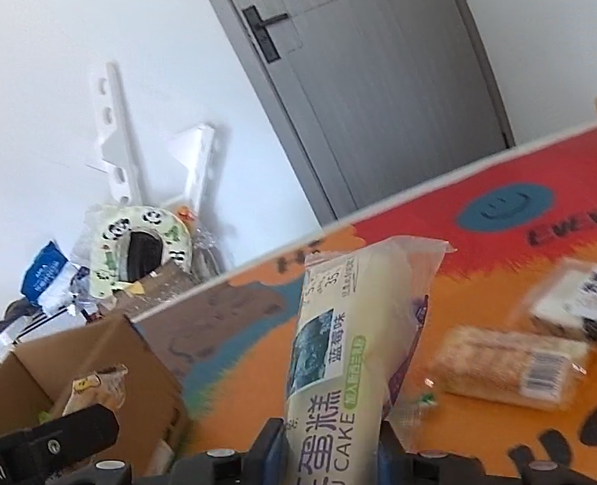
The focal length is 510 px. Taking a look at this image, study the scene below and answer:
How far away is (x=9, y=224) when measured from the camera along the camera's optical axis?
2.010 metres

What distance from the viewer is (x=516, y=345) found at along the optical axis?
251 mm

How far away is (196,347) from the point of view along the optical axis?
18.61 inches

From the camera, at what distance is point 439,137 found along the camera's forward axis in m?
1.944

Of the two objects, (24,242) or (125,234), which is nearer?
(125,234)

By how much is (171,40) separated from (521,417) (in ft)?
6.097

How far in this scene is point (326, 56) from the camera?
5.972 feet

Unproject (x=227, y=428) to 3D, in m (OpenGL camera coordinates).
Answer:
(-0.052, -0.131, -0.343)

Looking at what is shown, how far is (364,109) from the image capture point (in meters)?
1.897

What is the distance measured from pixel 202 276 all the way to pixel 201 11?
1.007 metres

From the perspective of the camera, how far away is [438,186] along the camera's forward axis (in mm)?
555

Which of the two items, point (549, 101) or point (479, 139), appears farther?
point (479, 139)

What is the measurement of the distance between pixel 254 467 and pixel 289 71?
1.872m

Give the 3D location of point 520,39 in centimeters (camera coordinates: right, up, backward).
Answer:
(69.1, 67.2, -143.5)

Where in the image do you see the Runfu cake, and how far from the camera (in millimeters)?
[347, 351], 130 millimeters

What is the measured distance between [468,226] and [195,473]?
402 millimetres

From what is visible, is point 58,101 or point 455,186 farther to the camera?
point 58,101

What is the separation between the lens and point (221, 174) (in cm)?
197.3
